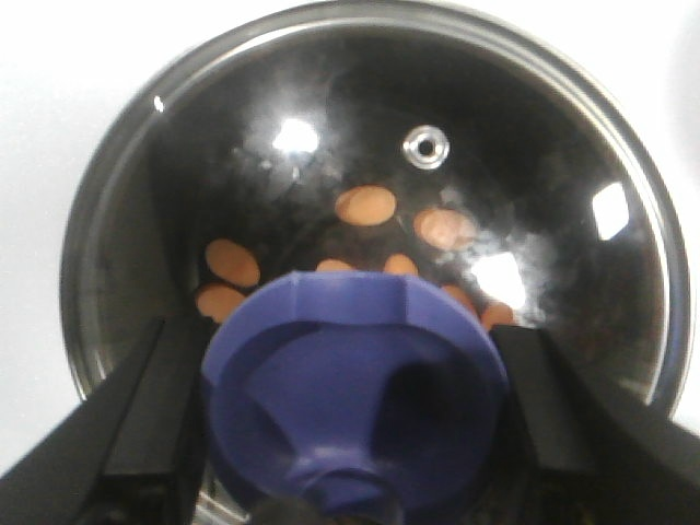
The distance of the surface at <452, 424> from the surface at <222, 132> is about 11.4 cm.
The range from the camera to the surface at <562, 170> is 15.7 cm.
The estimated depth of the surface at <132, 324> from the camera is 17.3 cm.
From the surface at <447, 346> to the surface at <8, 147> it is 24.3 cm.
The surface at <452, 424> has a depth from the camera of 9.1 cm.
